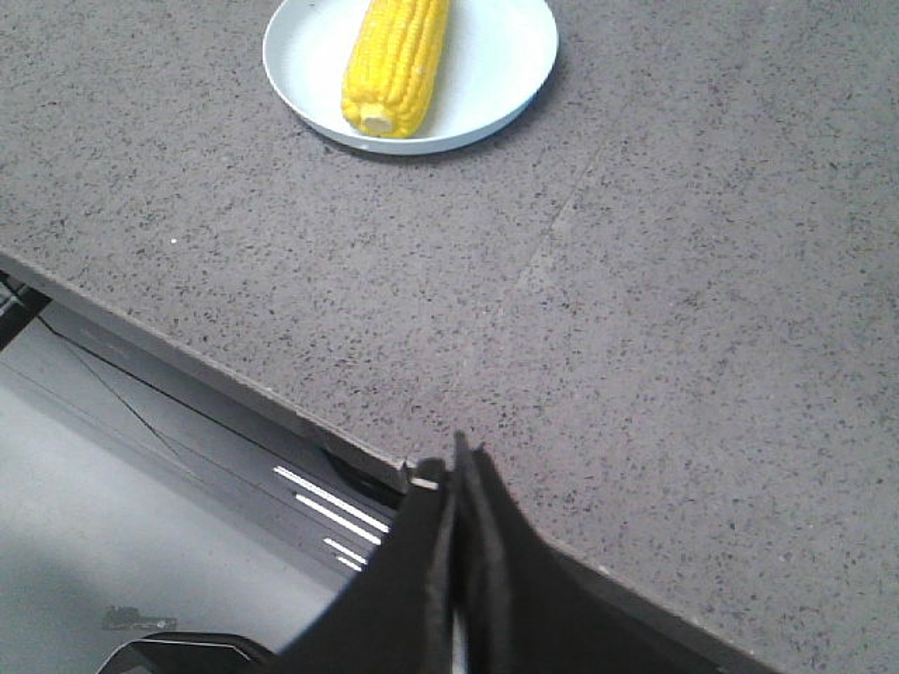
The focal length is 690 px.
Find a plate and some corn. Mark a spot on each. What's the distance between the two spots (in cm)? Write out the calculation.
Plate: at (500, 45), depth ~ 45.4 cm
Corn: at (391, 70), depth ~ 38.1 cm
Difference across the image ~ 7.8 cm
Depth difference = 45.4 - 38.1 = 7.3 cm
Distance = sqrt(difference across the image**2 + depth difference**2) = sqrt(7.8**2 + 7.3**2) = 10.7 cm
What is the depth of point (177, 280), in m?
0.367
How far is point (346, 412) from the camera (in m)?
0.325
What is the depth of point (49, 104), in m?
0.439
